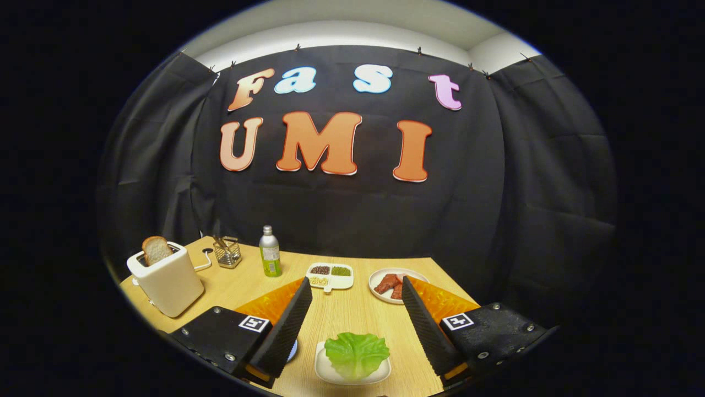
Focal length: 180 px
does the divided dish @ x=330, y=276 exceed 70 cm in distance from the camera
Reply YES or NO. NO
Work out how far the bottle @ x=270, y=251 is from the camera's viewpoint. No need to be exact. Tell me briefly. Its depth is about 49 cm.
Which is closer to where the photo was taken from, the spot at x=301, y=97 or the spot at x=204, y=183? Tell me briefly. The spot at x=301, y=97.
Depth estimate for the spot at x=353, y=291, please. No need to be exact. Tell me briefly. That's 49 cm.
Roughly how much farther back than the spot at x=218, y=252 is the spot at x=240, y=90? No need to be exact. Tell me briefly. The spot at x=240, y=90 sits 18 cm further back.
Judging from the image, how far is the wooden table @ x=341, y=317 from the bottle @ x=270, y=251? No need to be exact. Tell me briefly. Somewhere around 30 cm.
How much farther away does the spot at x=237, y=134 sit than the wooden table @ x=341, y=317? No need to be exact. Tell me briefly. 35 cm more distance.
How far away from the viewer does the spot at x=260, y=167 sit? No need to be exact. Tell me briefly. Its depth is about 74 cm.
